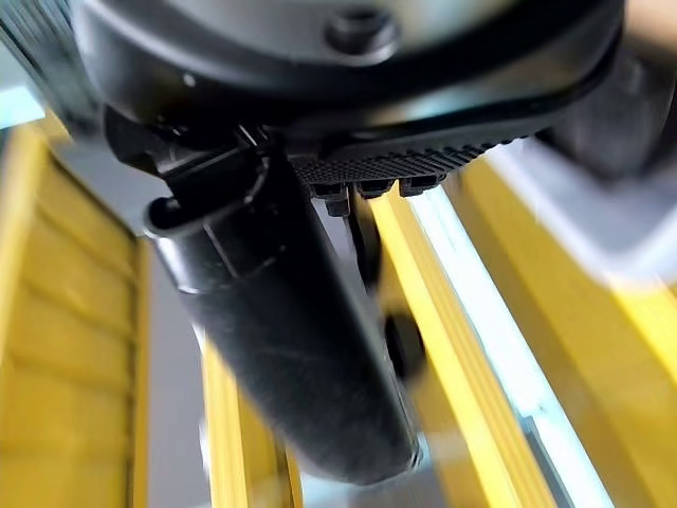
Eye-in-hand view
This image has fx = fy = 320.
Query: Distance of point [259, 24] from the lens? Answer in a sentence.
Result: From where the picture was taken, point [259, 24] is about 4 centimetres away.
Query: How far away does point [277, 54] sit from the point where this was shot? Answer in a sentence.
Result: Point [277, 54] sits 5 centimetres from the camera.
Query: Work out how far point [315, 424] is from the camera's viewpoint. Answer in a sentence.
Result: Point [315, 424] is at a depth of 9 centimetres.
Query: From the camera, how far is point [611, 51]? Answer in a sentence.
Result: From the viewpoint of this photo, point [611, 51] is 6 centimetres away.
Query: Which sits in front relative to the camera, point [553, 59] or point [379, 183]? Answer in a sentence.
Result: Comparing point [553, 59] and point [379, 183], the smaller distance from the camera belongs to point [553, 59].
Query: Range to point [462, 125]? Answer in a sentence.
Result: In this image, the depth of point [462, 125] is roughly 6 centimetres.
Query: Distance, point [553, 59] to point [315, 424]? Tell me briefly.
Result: Straight-line distance, point [553, 59] to point [315, 424]: 10 centimetres.
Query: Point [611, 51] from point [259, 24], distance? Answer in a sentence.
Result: distance from point [611, 51] to point [259, 24] is roughly 7 centimetres
